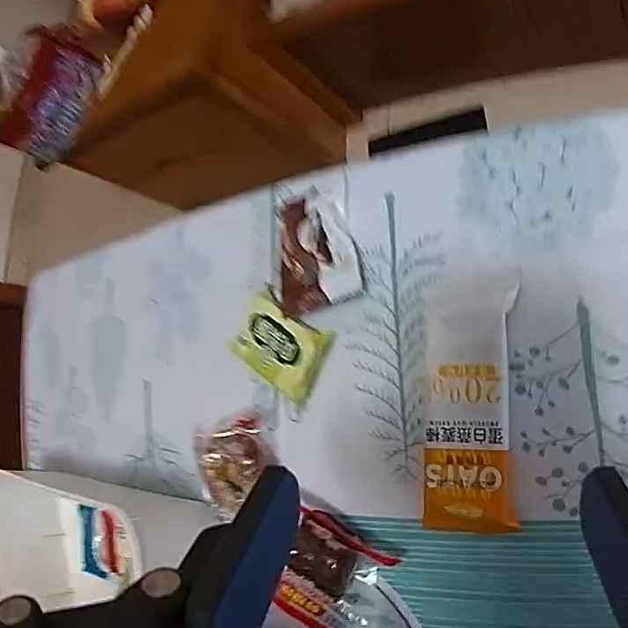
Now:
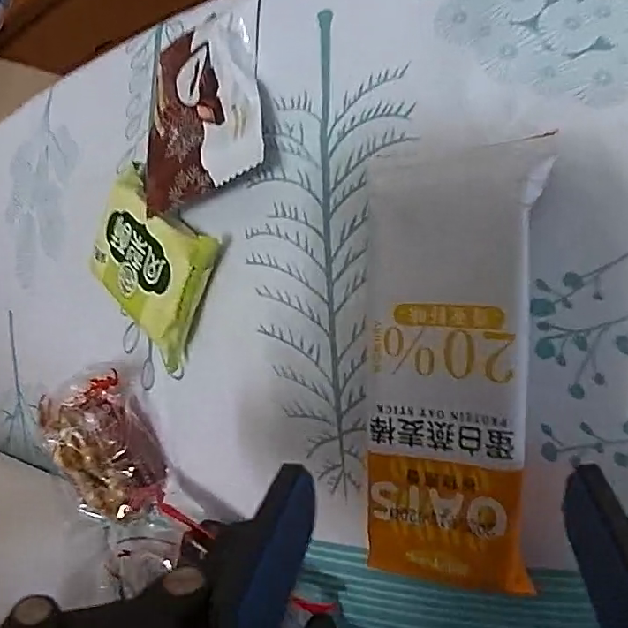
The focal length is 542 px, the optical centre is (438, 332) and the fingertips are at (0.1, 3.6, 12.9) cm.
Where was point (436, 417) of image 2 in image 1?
[461, 424]
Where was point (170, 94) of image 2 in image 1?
[294, 242]
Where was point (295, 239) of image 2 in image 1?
[378, 334]
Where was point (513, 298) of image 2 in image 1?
[499, 359]
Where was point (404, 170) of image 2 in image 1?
[442, 296]
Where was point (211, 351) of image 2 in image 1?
[323, 401]
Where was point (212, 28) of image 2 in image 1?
[319, 201]
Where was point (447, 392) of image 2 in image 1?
[467, 410]
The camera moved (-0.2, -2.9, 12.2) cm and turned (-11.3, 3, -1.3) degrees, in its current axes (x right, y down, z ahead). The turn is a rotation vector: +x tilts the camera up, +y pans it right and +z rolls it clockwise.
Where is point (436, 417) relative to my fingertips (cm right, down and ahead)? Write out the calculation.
Match in image 1: (461, 424)
Lens distortion: small
Corrected for the turn = (461, 424) rotated by (11.3, -3, 1.3) degrees = (432, 316)
Shift in y = 316 − 417 = -101 px
Pixels from centre = 316 − 332 = -16 px
Depth = (focal length × move down − pixels from centre × move ahead) ÷ shift = (542 × (-2.9) − (-16) × 12.2) ÷ (-101) = (-1571.8 − (-195.2)) ÷ (-101) = -1376.6 ÷ (-101) = 13.6 cm
Right of the camera = (x − centre x) × depth ÷ focal length = (436 − 438) × 13.6 ÷ 542 = -0.1 cm
Down from the camera = (y − centre y) × depth ÷ focal length = (417 − 332) × 13.6 ÷ 542 = 2.1 cm
From the fingertips = (right, down, depth) − fingertips = (-0.1, 2.1, 13.6) − (0.1, 3.6, 12.9) = (-0.2, -1.5, 0.7) cm
Is that point where the fingertips would close? maybe
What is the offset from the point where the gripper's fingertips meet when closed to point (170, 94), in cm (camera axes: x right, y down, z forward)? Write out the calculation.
Match in image 1: (294, 242)
Lens distortion: too large to triangulate
Depth ≈ 16.3 cm
Right of the camera ≈ -9.6 cm
Down from the camera ≈ -8.5 cm
From the fingertips = (right, down, depth) − fingertips = (-9.6, -8.5, 16.3) − (0.1, 3.6, 12.9) = (-9.7, -12.1, 3.4) cm
Is that point where the fingertips would close? no
